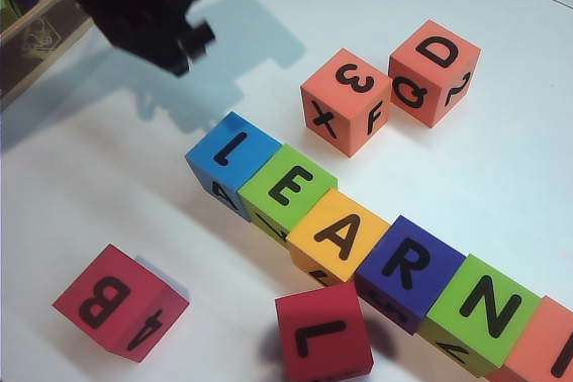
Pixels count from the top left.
Check this for me: is the purple block seen at (405,273) narrower than 3.3 centimetres?
A. No B. Yes
A
Where is the red block seen at (117,301) relative to the purple block seen at (405,273) in the image, left or right?
A. right B. left
B
The purple block seen at (405,273) doesn't move. Which way, right or left, does the blue block seen at (234,150) need to travel in the image to reach it?
A. left B. right
B
Direction in the image for moving the blue block seen at (234,150) to the purple block seen at (405,273)? Choose up or down.
A. up B. down
B
